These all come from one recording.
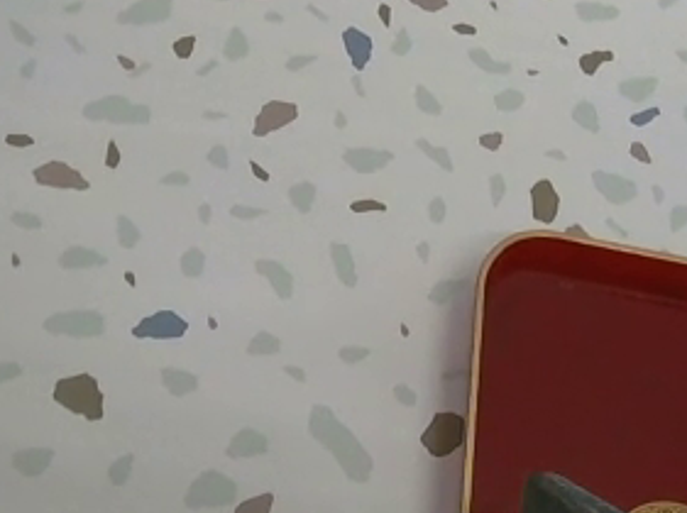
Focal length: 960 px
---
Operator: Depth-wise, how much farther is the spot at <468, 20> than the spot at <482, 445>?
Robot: 9.2 cm, approximately.
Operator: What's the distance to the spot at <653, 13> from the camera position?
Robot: About 46.2 cm from the camera.
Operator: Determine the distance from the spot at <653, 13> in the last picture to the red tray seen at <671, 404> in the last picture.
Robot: My estimate is 19.4 cm.
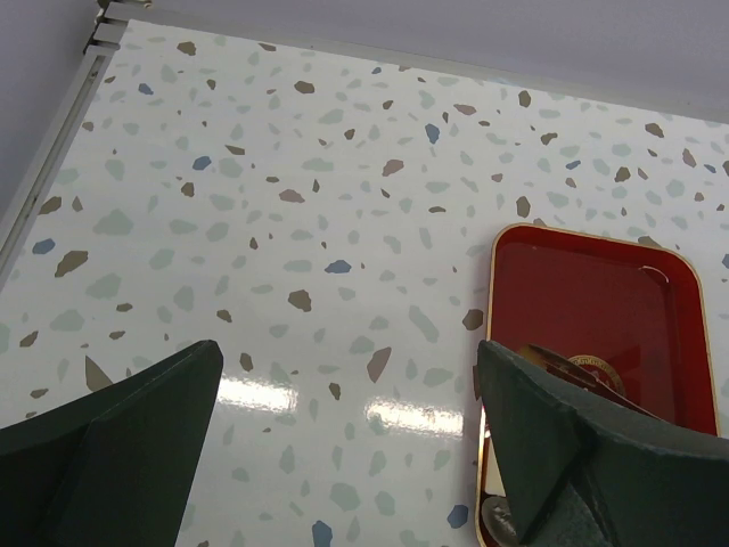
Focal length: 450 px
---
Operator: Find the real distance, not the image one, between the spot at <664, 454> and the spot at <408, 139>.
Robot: Around 36.5 cm.
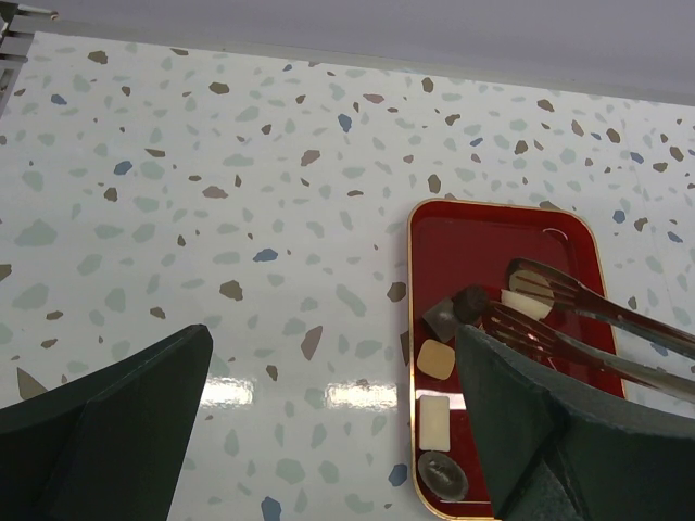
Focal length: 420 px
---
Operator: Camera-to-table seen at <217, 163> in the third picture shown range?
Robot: That's 36.9 cm.
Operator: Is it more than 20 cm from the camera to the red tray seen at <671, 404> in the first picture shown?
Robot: yes
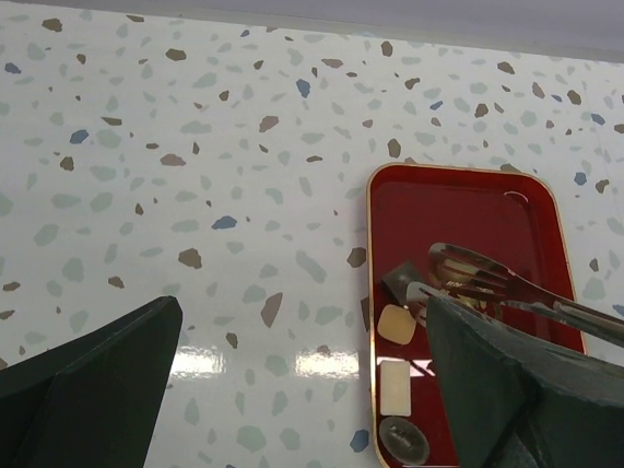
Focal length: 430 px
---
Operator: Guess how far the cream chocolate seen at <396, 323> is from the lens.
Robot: Estimated at 31.5 cm.
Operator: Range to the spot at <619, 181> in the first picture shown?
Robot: That's 41.4 cm.
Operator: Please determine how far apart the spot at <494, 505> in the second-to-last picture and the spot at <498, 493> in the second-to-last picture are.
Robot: About 0.7 cm.
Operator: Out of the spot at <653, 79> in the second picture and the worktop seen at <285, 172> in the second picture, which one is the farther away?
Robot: The spot at <653, 79> in the second picture is farther.
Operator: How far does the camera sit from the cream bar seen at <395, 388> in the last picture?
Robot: That's 29.1 cm.
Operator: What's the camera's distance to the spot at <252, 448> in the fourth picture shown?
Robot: Its depth is about 28.7 cm.
